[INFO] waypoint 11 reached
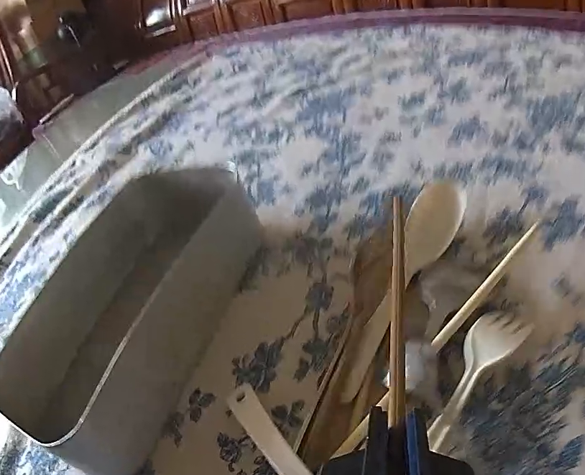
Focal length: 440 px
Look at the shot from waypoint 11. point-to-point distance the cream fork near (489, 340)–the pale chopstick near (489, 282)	4.7 centimeters.
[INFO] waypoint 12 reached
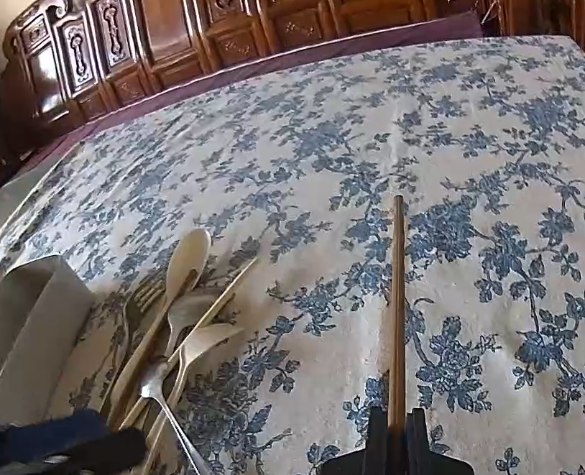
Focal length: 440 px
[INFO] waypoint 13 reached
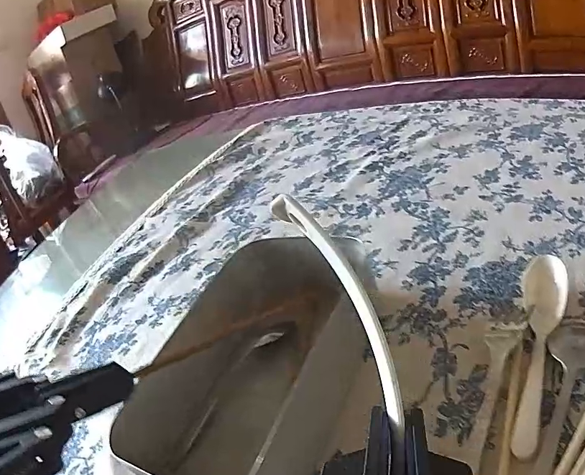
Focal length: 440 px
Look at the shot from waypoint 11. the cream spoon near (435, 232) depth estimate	25.6 centimeters.
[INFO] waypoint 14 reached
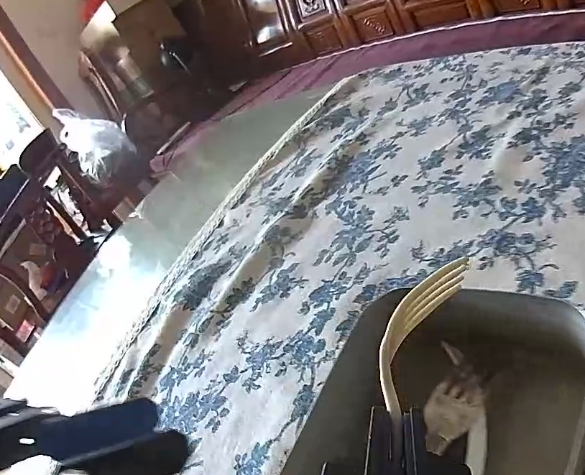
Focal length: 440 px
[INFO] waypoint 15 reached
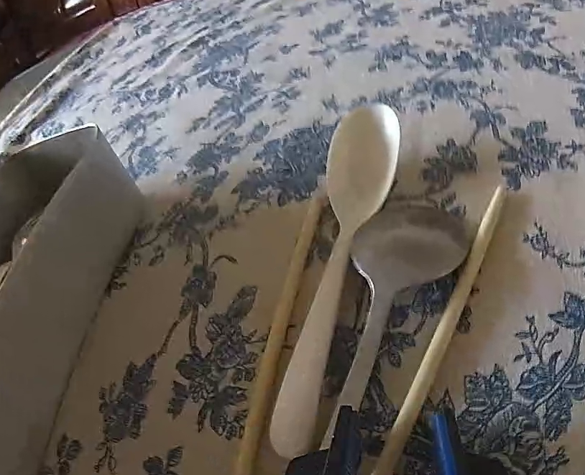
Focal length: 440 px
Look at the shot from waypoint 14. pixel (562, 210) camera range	26.8 centimeters.
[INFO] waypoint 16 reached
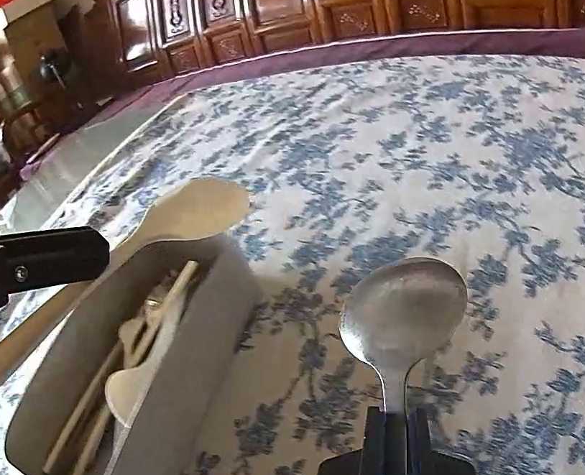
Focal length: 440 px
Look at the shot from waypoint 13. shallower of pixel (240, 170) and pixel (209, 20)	Pixel (240, 170).
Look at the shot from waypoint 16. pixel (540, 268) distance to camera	25.3 centimeters.
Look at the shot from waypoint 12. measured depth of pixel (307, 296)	28.8 centimeters.
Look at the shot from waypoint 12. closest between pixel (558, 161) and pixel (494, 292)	Pixel (494, 292).
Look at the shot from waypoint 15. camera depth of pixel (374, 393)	13.2 centimeters.
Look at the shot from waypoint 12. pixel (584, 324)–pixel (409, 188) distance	17.8 centimeters.
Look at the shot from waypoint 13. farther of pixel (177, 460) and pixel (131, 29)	Pixel (131, 29).
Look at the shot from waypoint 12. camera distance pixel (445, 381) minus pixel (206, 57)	-121.0 centimeters.
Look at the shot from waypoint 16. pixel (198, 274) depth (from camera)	35.2 centimeters.
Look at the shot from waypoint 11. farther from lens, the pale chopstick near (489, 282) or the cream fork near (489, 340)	The pale chopstick.
